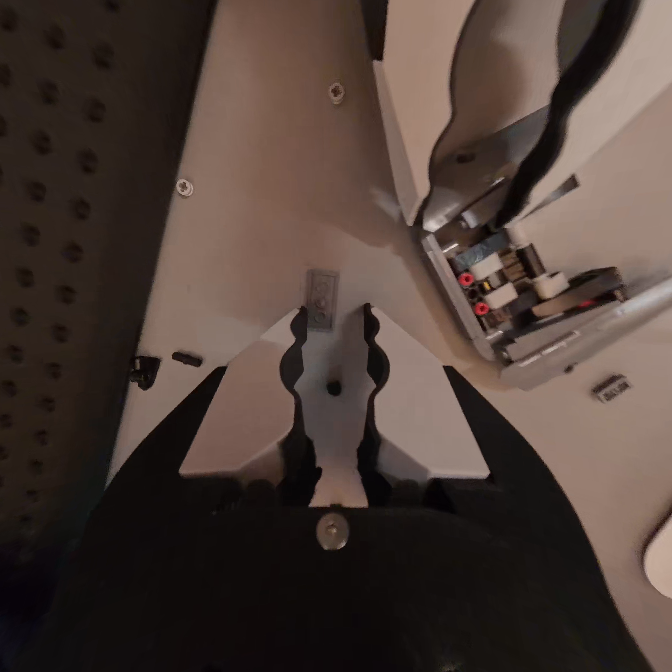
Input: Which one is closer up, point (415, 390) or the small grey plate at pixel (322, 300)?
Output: Point (415, 390)
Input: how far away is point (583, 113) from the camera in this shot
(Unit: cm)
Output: 8.0 centimeters
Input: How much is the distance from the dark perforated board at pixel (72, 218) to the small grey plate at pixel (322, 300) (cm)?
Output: 12.8 centimeters
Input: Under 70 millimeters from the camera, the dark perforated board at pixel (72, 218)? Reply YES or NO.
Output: NO
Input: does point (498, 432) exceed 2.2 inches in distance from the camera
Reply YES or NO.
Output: YES
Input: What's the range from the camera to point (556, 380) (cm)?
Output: 15.5 centimeters
